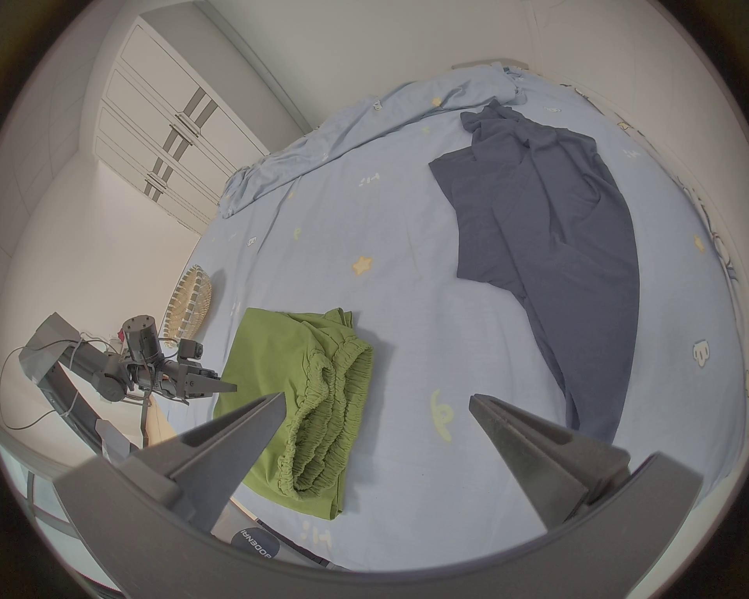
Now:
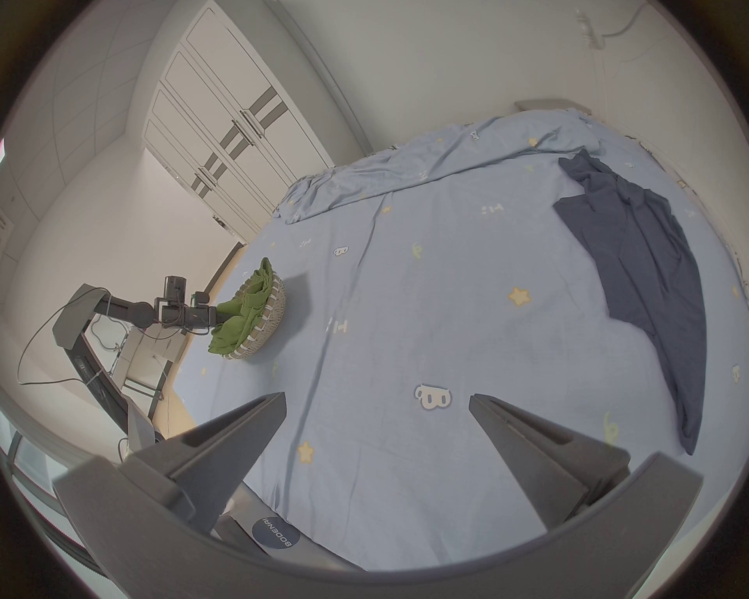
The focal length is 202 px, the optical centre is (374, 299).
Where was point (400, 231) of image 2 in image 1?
[292, 216]
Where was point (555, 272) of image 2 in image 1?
[405, 235]
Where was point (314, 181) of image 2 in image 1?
[247, 172]
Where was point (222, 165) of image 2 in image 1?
[168, 168]
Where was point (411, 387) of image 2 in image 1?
hidden
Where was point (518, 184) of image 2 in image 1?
[406, 148]
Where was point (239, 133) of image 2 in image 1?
[178, 136]
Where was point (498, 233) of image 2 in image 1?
[364, 204]
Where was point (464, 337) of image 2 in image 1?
[309, 309]
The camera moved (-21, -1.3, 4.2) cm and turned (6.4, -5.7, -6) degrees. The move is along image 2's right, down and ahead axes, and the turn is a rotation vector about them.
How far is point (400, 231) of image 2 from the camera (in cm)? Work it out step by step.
Match in image 1: (292, 216)
Lens distortion: too large to triangulate
Depth by eye ≈ 49.2 cm
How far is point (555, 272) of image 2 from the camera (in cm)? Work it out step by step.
Match in image 1: (405, 235)
Lens distortion: too large to triangulate
Depth by eye ≈ 26.1 cm
